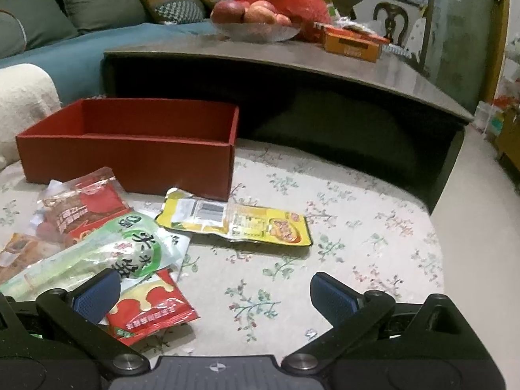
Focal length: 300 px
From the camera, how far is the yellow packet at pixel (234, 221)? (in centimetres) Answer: Looks like 29.1 centimetres.
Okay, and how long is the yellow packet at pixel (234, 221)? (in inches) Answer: Maybe 6.1 inches.
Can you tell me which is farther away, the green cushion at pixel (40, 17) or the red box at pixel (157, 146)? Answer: The green cushion, I'd say.
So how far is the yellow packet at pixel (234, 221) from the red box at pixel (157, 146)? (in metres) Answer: ~0.112 metres
